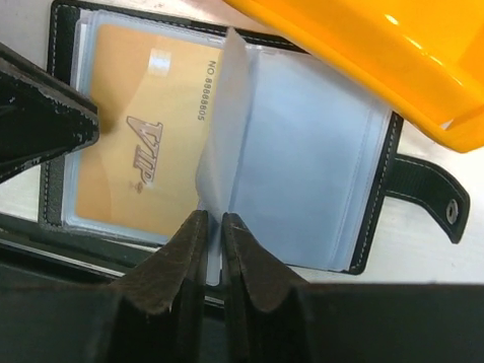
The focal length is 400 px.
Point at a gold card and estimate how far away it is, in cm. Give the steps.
Pixel: (153, 81)
Opposite edges: (131, 227), (159, 34)
Apparent size = √((159 − 131)² + (227 − 34)²) = 195 px
True size ≈ 8.8 cm
Depth = focal length × true size ÷ apparent size = 400 × 8.8 ÷ 195 = 18.1 cm
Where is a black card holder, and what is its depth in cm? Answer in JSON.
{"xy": [417, 180], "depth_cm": 18.7}
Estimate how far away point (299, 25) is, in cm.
14.1
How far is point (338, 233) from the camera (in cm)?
19.1
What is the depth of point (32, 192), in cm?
18.9
